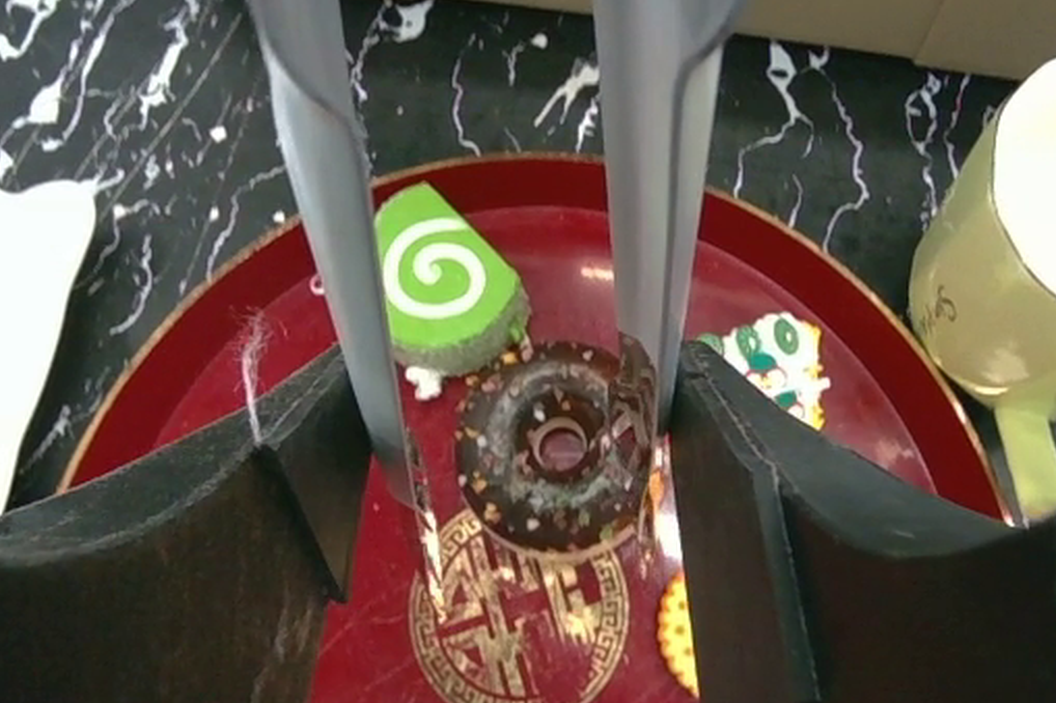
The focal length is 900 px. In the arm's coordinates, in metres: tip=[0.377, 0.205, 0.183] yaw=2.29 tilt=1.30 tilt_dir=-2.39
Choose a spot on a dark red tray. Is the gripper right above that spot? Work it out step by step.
Dark red tray: pixel (536, 660)
Spot straight below the gripper: (582, 493)
Offset right in the picture: about -0.018 m
Offset up in the picture: about -0.045 m
Picture right, in the arm's axes = (cos(yaw), sin(yaw)) = (cos(2.29), sin(2.29)) = (-0.659, 0.752)
Picture up, in the arm's axes = (-sin(yaw), cos(yaw)) = (-0.752, -0.659)
Move = offset right * picture right + offset up * picture up = -0.018 * (-0.659, 0.752) + (-0.045) * (-0.752, -0.659) = (0.046, 0.016) m
Goal = tip + move = (0.377, 0.205) + (0.046, 0.016) = (0.423, 0.221) m
Length of the move = sqrt(0.046^2 + 0.016^2) = 0.049 m
Lined up (within 0.02 m)? 0.049 >= 0.02, so no
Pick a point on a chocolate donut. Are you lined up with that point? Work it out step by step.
Chocolate donut: pixel (554, 430)
Spot straight below the gripper: (582, 493)
Offset right in the picture: about -0.009 m
Offset up in the picture: about 0.020 m
Picture right, in the arm's axes = (cos(yaw), sin(yaw)) = (cos(2.29), sin(2.29)) = (-0.659, 0.752)
Picture up, in the arm's axes = (-sin(yaw), cos(yaw)) = (-0.752, -0.659)
Move = offset right * picture right + offset up * picture up = -0.009 * (-0.659, 0.752) + 0.020 * (-0.752, -0.659) = (-0.009, -0.020) m
Goal = tip + move = (0.377, 0.205) + (-0.009, -0.020) = (0.368, 0.185) m
Length of the move = sqrt((-0.009)^2 + (-0.020)^2) = 0.022 m
Lined up (within 0.02 m)? 0.022 >= 0.02, so no
